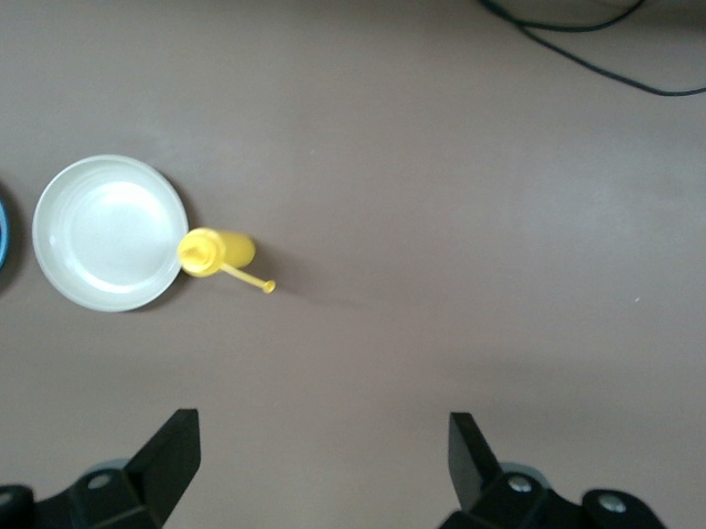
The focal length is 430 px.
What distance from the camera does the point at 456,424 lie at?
0.453 feet

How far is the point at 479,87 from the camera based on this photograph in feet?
1.823

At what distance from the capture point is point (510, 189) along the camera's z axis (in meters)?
0.564

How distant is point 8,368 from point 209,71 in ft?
1.603

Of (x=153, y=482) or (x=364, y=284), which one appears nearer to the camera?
(x=153, y=482)

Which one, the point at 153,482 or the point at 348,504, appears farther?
the point at 348,504

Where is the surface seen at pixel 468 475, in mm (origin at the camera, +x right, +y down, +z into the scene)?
(32, 60, 122)

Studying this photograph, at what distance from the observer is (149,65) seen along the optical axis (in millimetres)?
554

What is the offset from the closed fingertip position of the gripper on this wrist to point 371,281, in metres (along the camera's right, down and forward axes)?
(0.031, -0.039, 0.408)

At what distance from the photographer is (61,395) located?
1.913 feet

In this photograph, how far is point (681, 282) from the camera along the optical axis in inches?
22.52

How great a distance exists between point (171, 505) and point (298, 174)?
476 mm

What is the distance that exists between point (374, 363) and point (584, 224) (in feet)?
1.106

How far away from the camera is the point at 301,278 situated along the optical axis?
22.51 inches

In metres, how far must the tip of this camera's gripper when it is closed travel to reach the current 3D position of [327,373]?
0.426

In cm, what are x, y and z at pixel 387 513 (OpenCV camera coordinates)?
(4.5, 34.6, 59.4)

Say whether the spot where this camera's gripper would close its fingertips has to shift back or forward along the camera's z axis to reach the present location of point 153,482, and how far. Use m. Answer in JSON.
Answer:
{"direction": "back", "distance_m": 0.048}

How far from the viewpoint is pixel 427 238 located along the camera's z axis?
1.862ft

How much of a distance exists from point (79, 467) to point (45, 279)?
10.50 inches

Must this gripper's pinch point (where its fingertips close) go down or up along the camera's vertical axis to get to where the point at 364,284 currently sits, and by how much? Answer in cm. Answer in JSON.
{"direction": "up", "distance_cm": 3.5}

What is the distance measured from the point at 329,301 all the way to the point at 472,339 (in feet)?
0.658

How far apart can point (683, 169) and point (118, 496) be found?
700 mm

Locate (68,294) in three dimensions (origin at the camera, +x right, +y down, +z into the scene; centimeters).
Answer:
(-37.3, 3.7, 55.0)

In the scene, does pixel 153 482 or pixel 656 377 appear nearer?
pixel 153 482

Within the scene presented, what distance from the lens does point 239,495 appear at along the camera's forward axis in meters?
0.593
